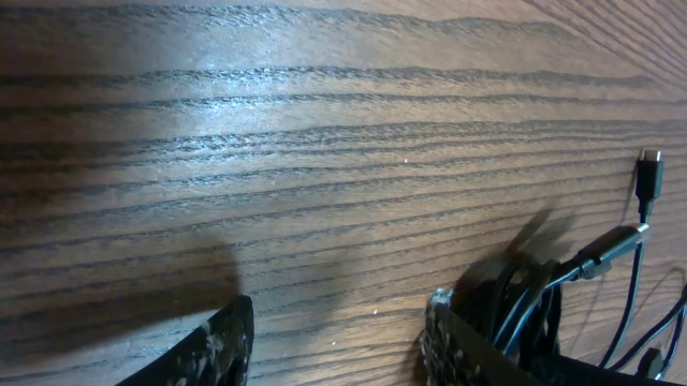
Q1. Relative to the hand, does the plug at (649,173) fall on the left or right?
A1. Right.

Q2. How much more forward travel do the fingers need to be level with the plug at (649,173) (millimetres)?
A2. 130 mm.

